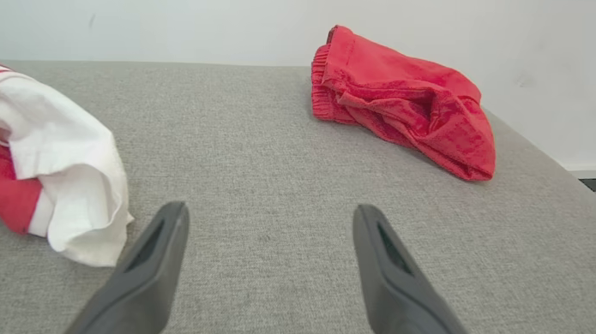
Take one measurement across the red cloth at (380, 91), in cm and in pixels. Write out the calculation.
True size ≈ 15.0 cm
Edges: (312, 63), (492, 138)
Size in the image = sqrt((492 - 312)^2 + (138 - 63)^2) = 195 px
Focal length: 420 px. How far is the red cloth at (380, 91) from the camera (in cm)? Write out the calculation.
Distance from the camera = focal length * true size / size in the image = 420 * 15.0 / 195 = 32.3 cm
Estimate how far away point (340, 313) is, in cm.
20.0
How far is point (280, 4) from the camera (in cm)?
61.6
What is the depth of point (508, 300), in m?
0.219
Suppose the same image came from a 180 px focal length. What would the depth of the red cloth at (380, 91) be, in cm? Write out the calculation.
Distance from the camera = focal length * true size / size in the image = 180 * 15.0 / 195 = 13.8 cm
